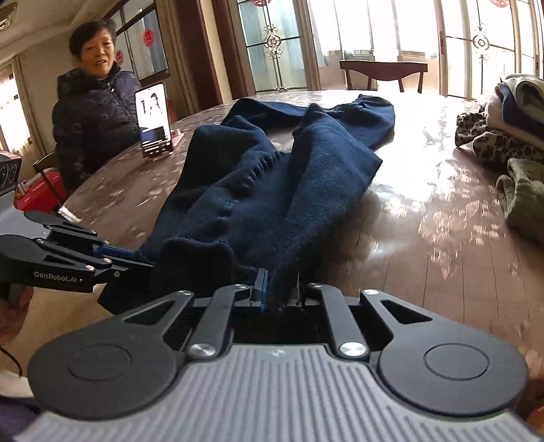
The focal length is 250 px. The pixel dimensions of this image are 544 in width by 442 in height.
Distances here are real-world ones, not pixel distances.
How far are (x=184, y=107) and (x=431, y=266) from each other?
353.3 centimetres

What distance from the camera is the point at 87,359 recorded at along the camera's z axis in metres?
0.045

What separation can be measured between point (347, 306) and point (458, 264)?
16.5 cm

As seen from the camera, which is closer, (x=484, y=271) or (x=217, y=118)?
(x=484, y=271)

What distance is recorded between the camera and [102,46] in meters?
0.609

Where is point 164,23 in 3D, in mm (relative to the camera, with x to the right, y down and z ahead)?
(-1437, -2586, 2429)

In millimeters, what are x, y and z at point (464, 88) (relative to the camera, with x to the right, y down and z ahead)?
(1738, -1195, 1613)

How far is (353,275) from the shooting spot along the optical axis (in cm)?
19.7

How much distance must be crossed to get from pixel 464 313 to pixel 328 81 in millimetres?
2911

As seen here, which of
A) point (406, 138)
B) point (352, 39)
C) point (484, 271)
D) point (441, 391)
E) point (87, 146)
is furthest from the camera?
point (352, 39)

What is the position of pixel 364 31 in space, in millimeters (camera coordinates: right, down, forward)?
(928, -1925, 1981)

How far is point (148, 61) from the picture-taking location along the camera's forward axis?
327.1cm

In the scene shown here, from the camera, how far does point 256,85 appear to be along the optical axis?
292.7 centimetres

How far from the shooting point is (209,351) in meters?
0.056

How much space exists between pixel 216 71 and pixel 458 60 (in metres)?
2.654

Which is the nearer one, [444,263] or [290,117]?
[444,263]

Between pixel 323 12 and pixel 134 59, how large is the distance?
10.839 ft

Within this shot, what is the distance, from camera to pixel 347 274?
0.651ft

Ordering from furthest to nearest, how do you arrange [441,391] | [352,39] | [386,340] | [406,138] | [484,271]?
[352,39], [406,138], [484,271], [386,340], [441,391]

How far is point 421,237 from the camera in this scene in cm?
21.1

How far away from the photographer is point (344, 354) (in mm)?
55

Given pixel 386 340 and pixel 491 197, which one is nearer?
pixel 386 340

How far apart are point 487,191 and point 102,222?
1.830ft
